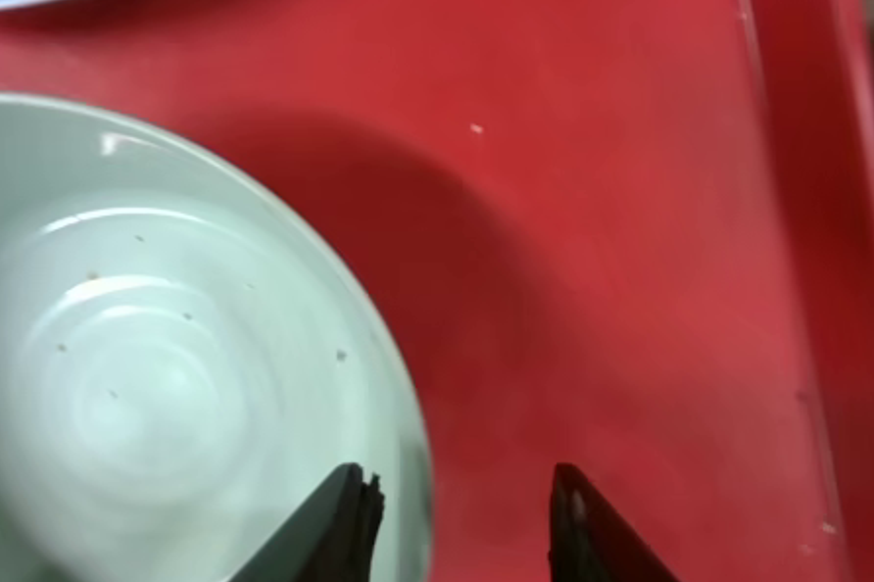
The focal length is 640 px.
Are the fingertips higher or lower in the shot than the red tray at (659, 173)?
Lower

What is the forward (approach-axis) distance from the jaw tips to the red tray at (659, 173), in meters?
0.065 meters

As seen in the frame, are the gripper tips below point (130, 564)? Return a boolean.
False

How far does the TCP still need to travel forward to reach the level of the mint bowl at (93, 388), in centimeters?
3.7 centimeters

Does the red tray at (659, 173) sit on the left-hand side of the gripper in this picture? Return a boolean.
False

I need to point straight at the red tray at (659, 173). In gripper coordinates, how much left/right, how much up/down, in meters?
Right by 0.044 meters and up by 0.030 meters

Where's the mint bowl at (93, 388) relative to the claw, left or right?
Left

